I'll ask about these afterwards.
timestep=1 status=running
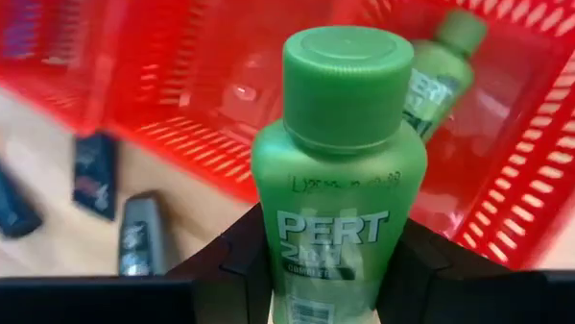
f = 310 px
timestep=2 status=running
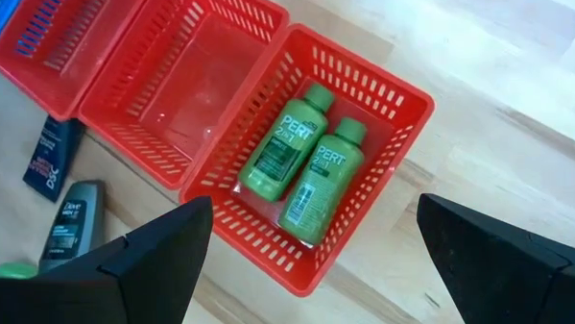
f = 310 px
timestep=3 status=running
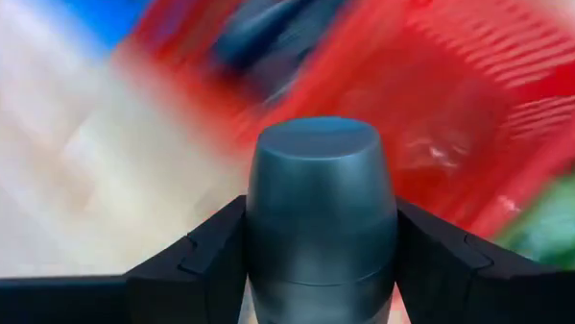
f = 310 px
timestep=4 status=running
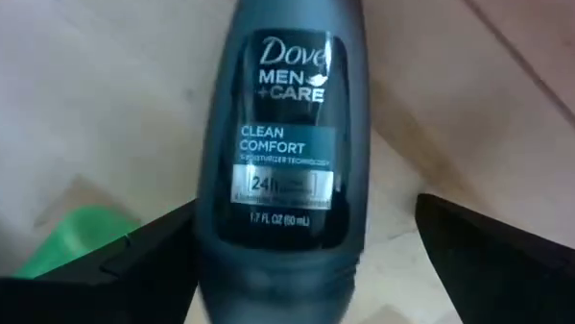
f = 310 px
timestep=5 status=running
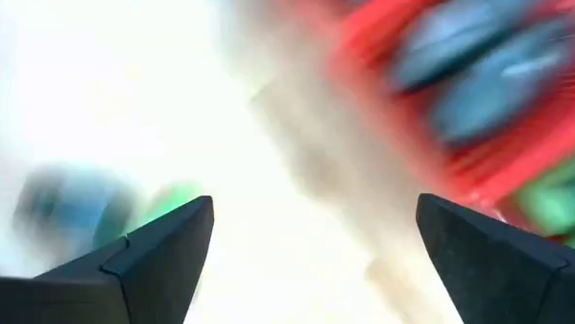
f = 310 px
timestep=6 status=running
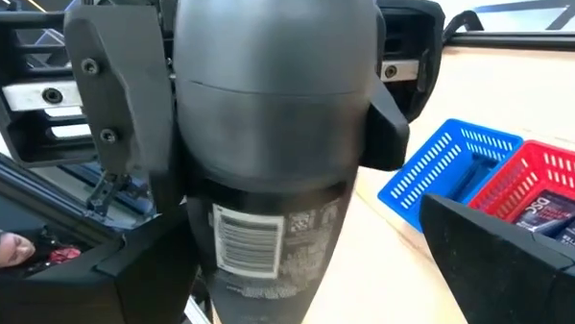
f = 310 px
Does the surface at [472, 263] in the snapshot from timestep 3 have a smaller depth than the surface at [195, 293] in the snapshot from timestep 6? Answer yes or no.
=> yes
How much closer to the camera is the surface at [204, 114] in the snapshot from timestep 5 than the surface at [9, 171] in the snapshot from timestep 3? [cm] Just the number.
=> 4.4
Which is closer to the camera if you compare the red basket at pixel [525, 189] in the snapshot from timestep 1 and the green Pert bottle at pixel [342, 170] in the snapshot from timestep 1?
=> green Pert bottle
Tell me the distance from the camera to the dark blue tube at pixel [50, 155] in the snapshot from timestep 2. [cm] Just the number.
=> 30.1
